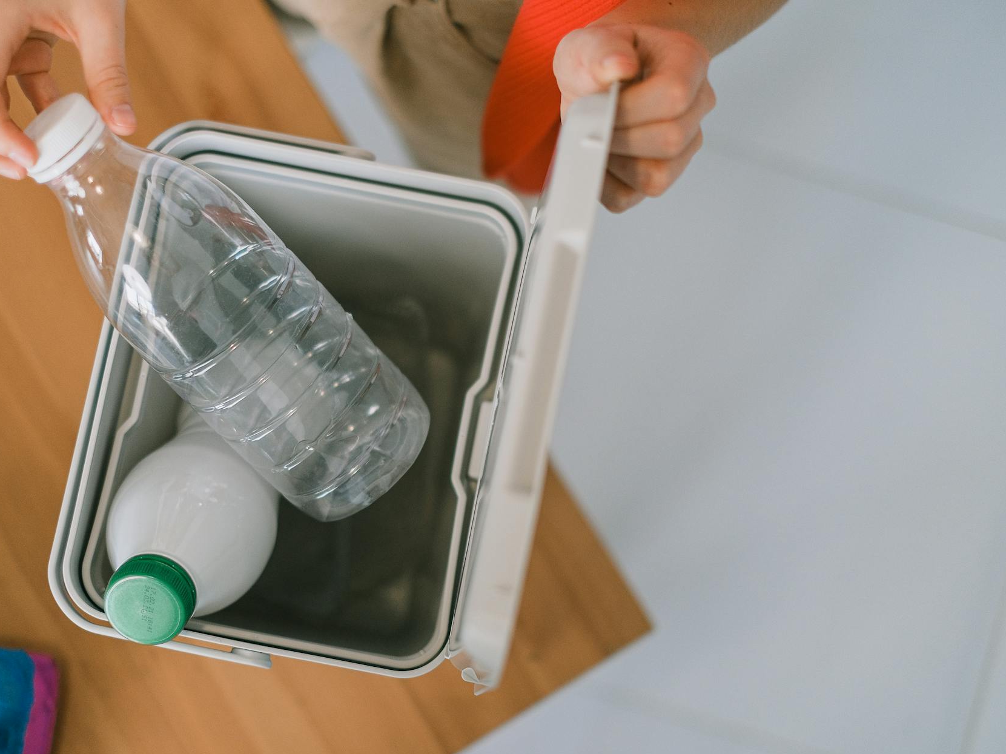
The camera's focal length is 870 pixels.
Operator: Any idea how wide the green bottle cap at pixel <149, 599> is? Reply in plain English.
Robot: The real-world width of the green bottle cap at pixel <149, 599> is close to 1.6 inches.
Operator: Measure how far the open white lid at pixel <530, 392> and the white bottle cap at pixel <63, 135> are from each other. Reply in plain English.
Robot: The Euclidean distance from the open white lid at pixel <530, 392> to the white bottle cap at pixel <63, 135> measures 9.1 inches.
